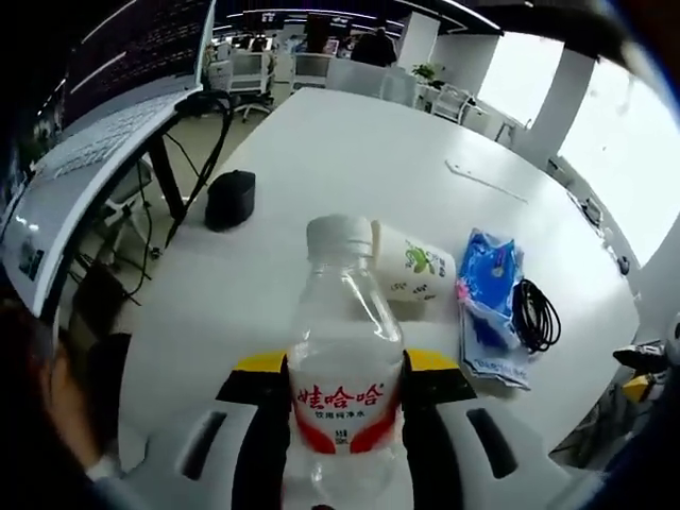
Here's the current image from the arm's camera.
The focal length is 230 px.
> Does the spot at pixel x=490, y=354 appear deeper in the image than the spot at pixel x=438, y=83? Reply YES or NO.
NO.
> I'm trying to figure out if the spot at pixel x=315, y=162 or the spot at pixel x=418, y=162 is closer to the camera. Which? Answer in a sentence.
Weighing the spot at pixel x=315, y=162 against the spot at pixel x=418, y=162 for camera distance, the nearer is the spot at pixel x=315, y=162.
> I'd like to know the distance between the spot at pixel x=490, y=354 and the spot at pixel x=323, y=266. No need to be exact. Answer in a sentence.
Between the spot at pixel x=490, y=354 and the spot at pixel x=323, y=266, the distance is 206 millimeters.
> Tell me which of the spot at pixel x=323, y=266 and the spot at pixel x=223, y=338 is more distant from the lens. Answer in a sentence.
Of the spot at pixel x=323, y=266 and the spot at pixel x=223, y=338, the one farther from the camera is the spot at pixel x=223, y=338.
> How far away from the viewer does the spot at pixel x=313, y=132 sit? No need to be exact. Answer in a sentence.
In camera coordinates, the spot at pixel x=313, y=132 has a depth of 433 millimeters.
